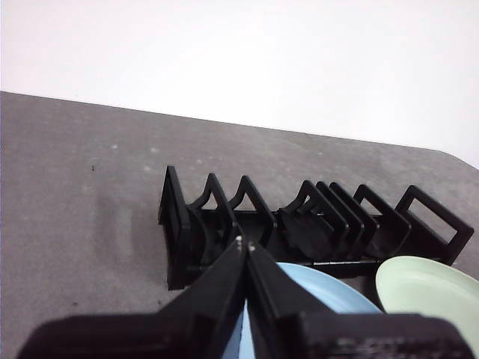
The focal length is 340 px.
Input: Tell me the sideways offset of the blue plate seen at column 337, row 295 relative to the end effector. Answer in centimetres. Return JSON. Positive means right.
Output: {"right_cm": 10.0}
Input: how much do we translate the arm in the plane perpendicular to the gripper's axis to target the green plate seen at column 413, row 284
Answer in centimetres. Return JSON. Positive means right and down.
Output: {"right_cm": 21.6, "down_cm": 21.0}
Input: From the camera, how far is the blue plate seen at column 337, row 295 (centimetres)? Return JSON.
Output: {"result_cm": 37.4}
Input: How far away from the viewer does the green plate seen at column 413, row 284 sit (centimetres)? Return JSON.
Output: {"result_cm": 44.2}
